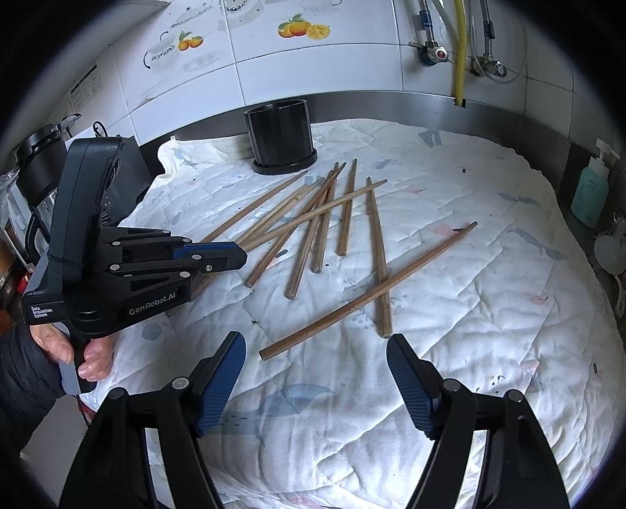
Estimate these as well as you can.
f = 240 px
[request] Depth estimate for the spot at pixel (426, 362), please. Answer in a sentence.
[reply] The spot at pixel (426, 362) lies at roughly 8.4 cm from the camera.
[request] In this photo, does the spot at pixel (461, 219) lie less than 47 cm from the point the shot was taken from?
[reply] Yes
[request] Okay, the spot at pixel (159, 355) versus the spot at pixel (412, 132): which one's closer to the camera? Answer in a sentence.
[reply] Of the spot at pixel (159, 355) and the spot at pixel (412, 132), the camera is closer to the spot at pixel (159, 355).
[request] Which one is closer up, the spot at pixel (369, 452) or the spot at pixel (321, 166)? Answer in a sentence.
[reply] Of the spot at pixel (369, 452) and the spot at pixel (321, 166), the one in front from the camera's view is the spot at pixel (369, 452).
